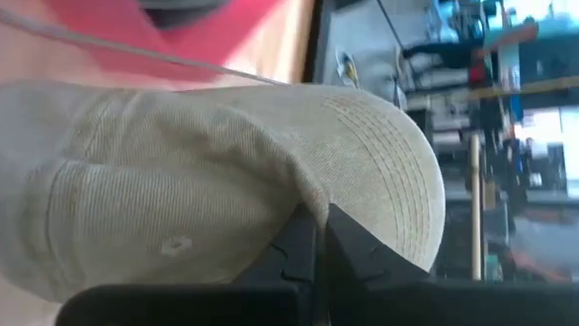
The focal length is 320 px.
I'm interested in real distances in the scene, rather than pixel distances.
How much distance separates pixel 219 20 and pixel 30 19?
13.1 cm

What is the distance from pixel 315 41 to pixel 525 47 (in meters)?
3.366

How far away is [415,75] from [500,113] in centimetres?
92.0

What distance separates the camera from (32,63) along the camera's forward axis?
15.4 centimetres

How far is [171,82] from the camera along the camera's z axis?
221 mm

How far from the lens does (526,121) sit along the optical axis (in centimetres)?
296.9

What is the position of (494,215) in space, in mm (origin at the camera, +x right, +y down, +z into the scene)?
(1814, 467, 2822)

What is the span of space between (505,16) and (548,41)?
0.474 m

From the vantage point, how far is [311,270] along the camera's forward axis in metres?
0.064

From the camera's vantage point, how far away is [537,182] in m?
2.901

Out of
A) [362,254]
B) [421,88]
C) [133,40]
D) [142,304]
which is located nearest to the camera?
[142,304]

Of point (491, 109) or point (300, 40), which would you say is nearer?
point (300, 40)

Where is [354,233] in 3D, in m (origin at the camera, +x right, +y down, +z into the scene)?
(0.016, 0.018, 0.081)

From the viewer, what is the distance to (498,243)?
275.9cm

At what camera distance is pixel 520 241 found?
284.7cm

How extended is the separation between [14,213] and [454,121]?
138.89 inches

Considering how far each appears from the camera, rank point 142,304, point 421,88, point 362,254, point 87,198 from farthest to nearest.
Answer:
point 421,88
point 87,198
point 362,254
point 142,304

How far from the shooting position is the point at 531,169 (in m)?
2.929

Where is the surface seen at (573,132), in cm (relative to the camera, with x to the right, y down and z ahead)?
(251.0, -26.7, 281.8)

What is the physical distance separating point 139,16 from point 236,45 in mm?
91

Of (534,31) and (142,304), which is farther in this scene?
(534,31)

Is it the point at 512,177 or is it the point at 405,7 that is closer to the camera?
the point at 512,177

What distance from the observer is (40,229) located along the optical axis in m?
0.105
